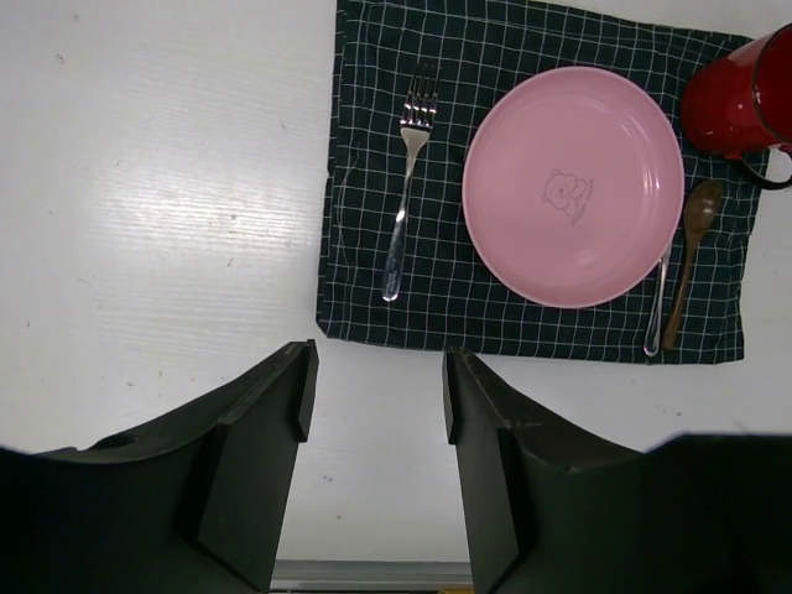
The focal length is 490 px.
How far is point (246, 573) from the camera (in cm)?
9.5
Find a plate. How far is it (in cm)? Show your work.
Location: (573, 180)
Edge pixels: (573, 67), (573, 307)
Size in the image = 307 - 67 = 240 px
True size: about 19.9 cm
Distance = focal length * true size / size in the image = 490 * 19.9 / 240 = 40.6 cm
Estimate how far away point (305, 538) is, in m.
0.451
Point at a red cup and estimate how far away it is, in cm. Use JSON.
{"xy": [738, 99], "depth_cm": 37.0}
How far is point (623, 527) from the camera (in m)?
0.043
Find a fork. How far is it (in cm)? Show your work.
Location: (416, 123)
Edge pixels: (382, 287), (428, 66)
Size in the image = sqrt((428 - 382)^2 + (287 - 66)^2) = 226 px
True size: about 18.5 cm
Distance = focal length * true size / size in the image = 490 * 18.5 / 226 = 40.1 cm
